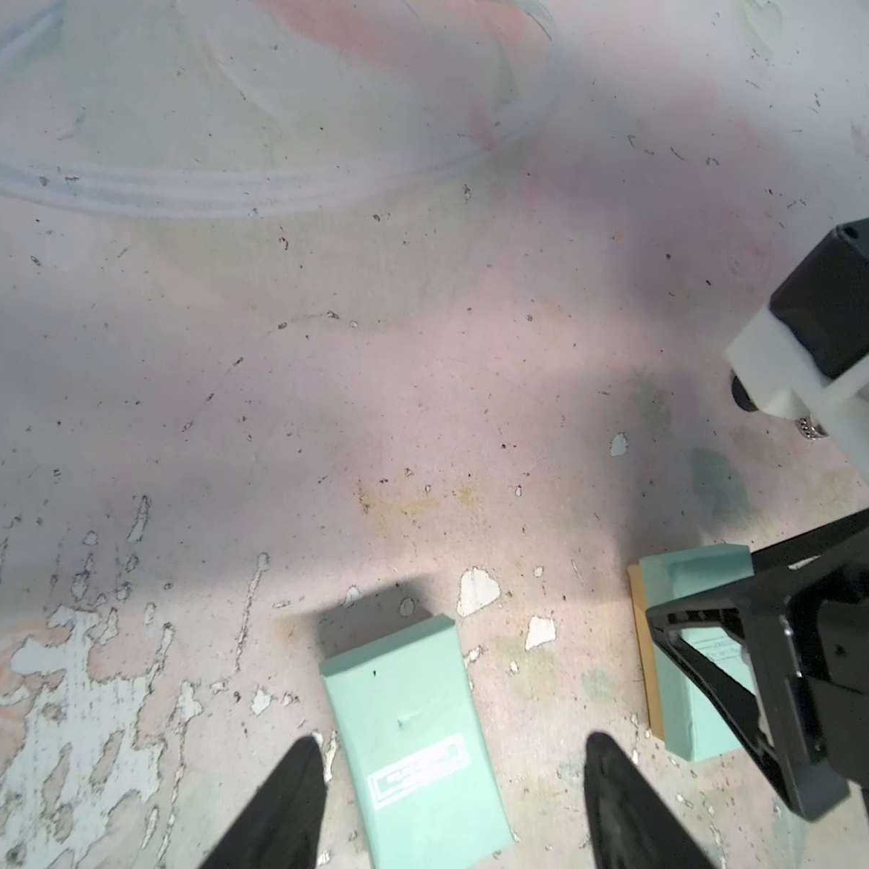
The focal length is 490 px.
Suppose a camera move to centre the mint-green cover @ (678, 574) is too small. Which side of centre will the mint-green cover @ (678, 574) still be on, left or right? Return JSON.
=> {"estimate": "right"}
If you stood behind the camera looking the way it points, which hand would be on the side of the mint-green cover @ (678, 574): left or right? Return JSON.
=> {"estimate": "right"}
